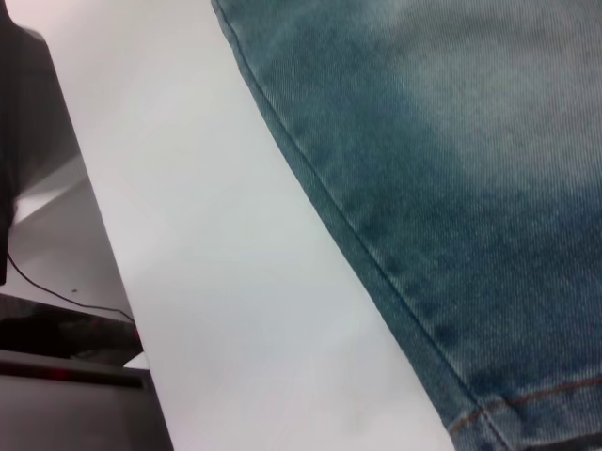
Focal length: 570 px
Operator: Could you estimate how much farther pixel column 97, row 416 is from the camera than pixel column 495, row 132 (cm)? Roughly is fine.
Robot: 34
Operator: Can you tell how far pixel column 499, row 391 is from the camera (cm)? Roughly is fine.
Robot: 19
Operator: Along the viewing direction, how far away is pixel column 367, row 208 (cm)? Roughly is fine.
Robot: 24
Operator: Tell me the distance from the viewpoint to pixel column 261, row 225. Answer in cm. Roughly is fine.
Robot: 27
Operator: Please report the distance between the lens and pixel column 553, row 51. Answer in cm. Roughly is fine.
Robot: 22
Operator: What's the camera depth reading for pixel column 485, row 387 (cm)? Roughly is fine.
Robot: 19
